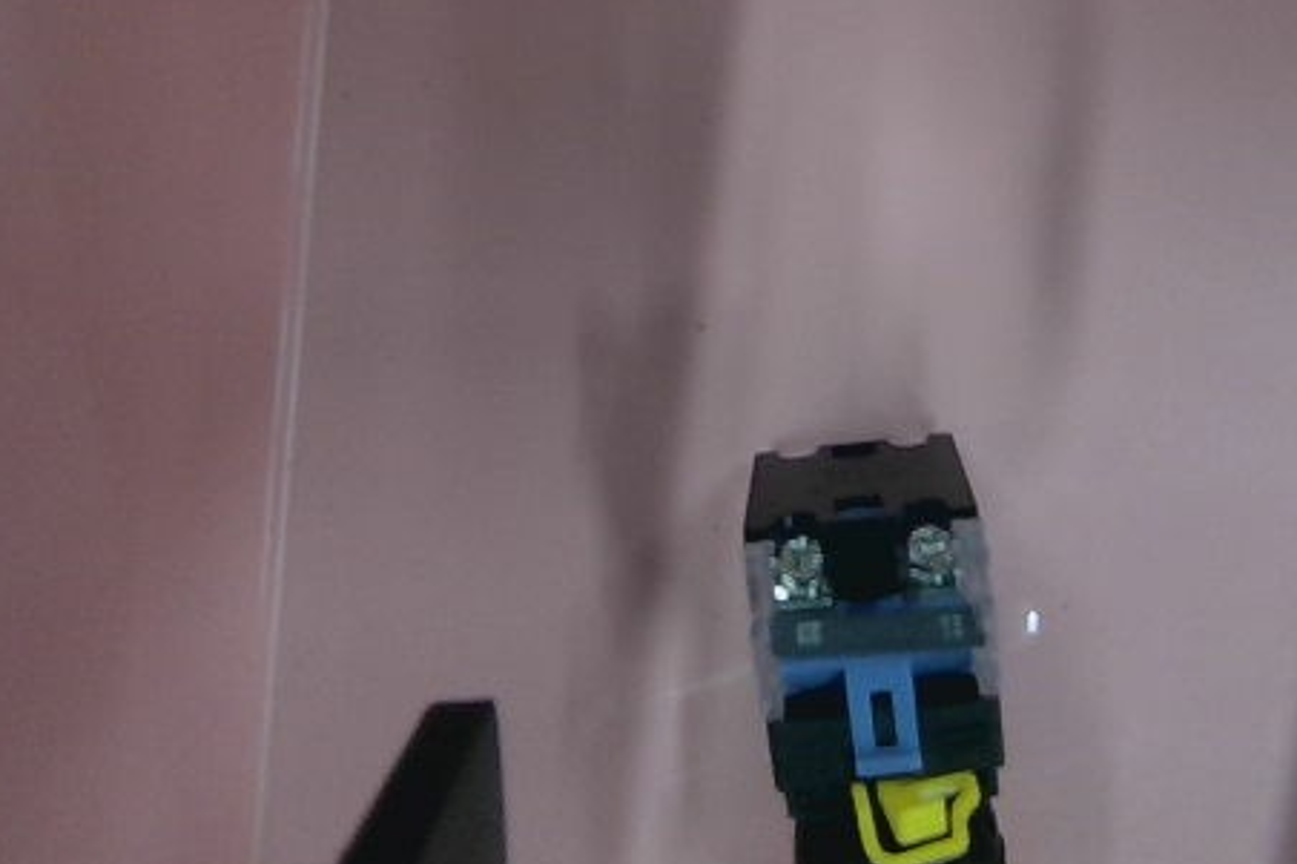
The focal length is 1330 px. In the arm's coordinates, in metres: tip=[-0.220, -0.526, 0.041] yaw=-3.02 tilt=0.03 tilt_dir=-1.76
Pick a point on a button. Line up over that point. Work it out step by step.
Button: pixel (865, 658)
Spot straight below the gripper: (896, 719)
Offset right in the image ≈ -0.003 m
Offset up in the image ≈ 0.007 m
Image right, in the arm's axes = (cos(yaw), sin(yaw)) = (cos(-3.02), sin(-3.02)) = (-0.993, -0.121)
Image up, in the arm's axes = (-sin(yaw), cos(yaw)) = (0.121, -0.993)
Move = offset right * image right + offset up * image up = -0.003 * (-0.993, -0.121) + 0.007 * (0.121, -0.993) = (0.004, -0.007) m
Target = tip + move = (-0.220, -0.526) + (0.004, -0.007) = (-0.216, -0.533) m
Length of the move = sqrt(0.004^2 + (-0.007)^2) = 0.008 m
Lined up before the move (within 0.02 m)? 0.008 < 0.02, so yes
